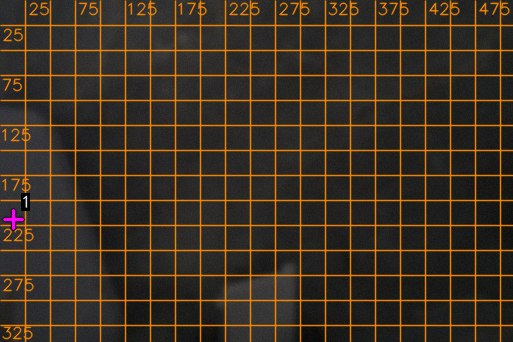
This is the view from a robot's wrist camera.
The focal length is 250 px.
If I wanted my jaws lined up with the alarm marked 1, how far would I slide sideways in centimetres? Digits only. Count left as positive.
+11.1
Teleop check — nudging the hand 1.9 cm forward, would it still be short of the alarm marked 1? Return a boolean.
True
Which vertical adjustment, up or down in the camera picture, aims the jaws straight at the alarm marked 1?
up
